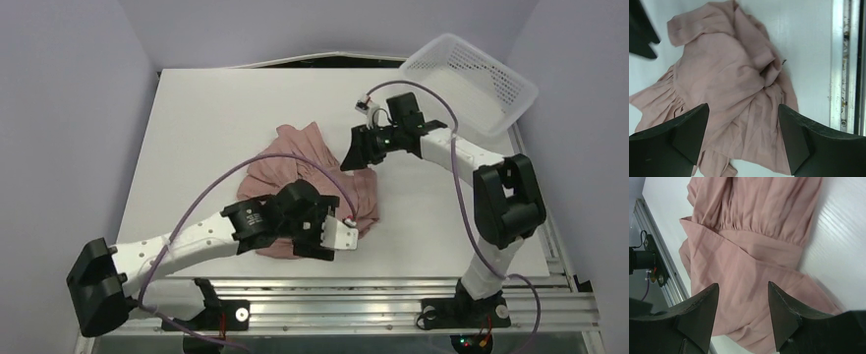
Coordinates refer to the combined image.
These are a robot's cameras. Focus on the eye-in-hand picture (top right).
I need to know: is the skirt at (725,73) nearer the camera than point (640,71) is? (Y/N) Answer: Y
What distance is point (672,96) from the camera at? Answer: 31.1 cm
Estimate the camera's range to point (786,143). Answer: 11.6 cm
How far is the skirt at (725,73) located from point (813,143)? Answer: 18.3 cm
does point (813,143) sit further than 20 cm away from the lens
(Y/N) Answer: N
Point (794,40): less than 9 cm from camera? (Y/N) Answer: N
